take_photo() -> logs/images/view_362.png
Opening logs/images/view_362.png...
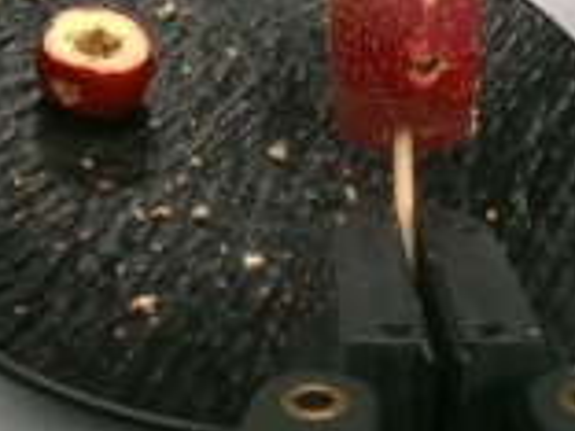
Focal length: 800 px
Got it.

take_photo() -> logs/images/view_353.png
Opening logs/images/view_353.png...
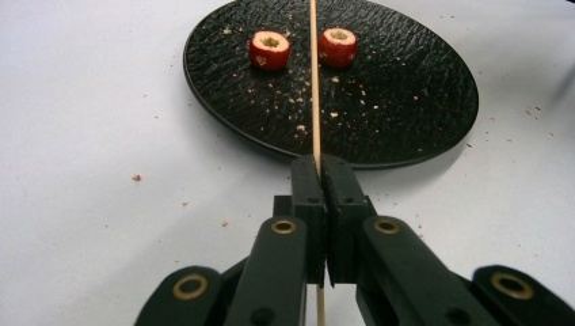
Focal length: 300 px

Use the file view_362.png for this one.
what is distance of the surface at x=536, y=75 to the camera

Somewhere near 244 mm.

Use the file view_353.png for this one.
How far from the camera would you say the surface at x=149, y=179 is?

Depth: 161 mm.

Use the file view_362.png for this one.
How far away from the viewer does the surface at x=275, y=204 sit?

202 mm, roughly.

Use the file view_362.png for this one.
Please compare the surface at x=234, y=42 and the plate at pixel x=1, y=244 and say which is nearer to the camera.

It looks like the plate at pixel x=1, y=244 is nearer.

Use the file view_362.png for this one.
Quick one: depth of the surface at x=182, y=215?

The depth is 193 mm.

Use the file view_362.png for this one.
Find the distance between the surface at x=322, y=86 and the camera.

238 mm from the camera.

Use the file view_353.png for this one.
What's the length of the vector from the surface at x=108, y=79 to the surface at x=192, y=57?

It's about 66 mm.

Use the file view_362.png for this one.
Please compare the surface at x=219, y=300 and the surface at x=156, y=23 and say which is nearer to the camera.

The surface at x=219, y=300, it seems.

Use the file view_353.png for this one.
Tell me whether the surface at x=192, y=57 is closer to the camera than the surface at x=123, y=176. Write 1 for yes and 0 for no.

0

